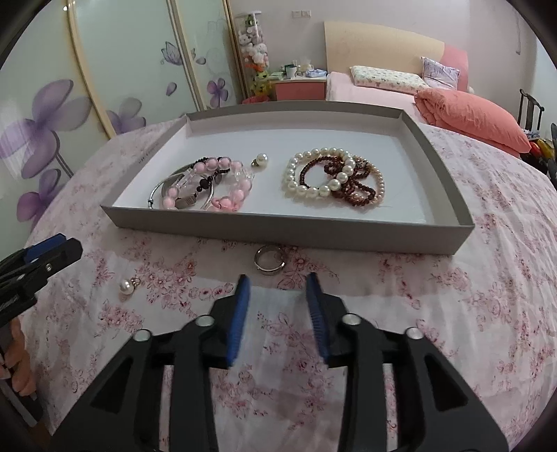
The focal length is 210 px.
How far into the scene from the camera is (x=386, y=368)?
88 millimetres

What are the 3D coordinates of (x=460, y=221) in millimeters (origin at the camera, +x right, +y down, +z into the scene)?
(133, -3, 114)

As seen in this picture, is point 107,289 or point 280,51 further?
point 280,51

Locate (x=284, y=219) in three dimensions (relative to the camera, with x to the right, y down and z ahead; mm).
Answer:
(4, -4, 124)

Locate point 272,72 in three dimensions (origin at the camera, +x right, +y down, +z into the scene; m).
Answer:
(-0.059, -1.511, 1.722)

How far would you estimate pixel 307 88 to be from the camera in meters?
1.545

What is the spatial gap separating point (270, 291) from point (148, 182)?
0.678 feet

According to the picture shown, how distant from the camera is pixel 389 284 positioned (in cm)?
12.2

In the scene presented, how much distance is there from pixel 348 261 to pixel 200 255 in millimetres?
107

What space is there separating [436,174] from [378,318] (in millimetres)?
141

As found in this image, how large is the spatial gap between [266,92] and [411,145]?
195.2cm

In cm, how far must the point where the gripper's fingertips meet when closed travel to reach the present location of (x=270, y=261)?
2.0

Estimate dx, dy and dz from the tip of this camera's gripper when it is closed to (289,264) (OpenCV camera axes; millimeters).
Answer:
(6, -11, 12)

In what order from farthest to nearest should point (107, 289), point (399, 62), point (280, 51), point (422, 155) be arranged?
point (280, 51)
point (399, 62)
point (422, 155)
point (107, 289)

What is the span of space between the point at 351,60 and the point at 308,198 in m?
2.045

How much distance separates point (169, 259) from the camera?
0.509ft

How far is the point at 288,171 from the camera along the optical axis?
19.2cm

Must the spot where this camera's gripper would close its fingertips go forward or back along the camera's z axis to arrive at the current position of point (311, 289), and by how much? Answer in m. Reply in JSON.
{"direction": "back", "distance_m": 0.025}

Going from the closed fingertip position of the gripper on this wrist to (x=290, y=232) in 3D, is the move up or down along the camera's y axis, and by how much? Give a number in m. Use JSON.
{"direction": "up", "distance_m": 0.032}

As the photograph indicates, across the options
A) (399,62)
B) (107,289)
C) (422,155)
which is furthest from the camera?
(399,62)

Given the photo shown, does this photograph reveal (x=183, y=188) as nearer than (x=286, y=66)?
Yes

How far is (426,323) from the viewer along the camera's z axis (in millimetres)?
99

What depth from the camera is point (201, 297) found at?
5.23 inches

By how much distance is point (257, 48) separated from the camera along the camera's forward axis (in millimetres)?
1437

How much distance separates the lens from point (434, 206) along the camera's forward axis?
0.495ft

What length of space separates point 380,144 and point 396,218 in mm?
119
